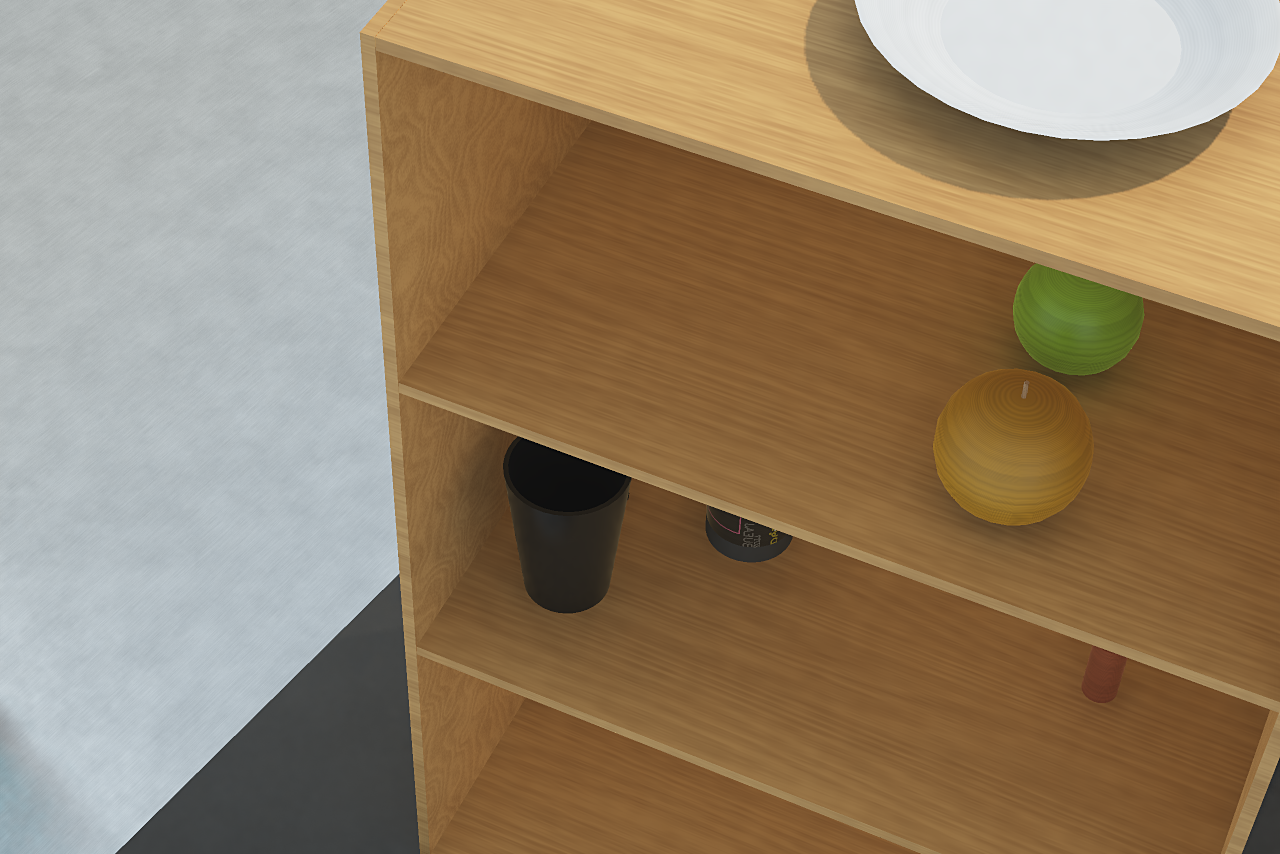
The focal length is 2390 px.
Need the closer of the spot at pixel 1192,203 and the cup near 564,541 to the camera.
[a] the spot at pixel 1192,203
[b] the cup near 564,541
[a]
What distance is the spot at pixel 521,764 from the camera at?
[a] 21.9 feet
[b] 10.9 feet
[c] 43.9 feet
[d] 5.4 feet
[d]
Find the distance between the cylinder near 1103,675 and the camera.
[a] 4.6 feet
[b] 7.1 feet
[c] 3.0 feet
[a]
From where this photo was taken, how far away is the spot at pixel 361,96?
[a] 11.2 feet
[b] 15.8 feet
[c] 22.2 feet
[a]
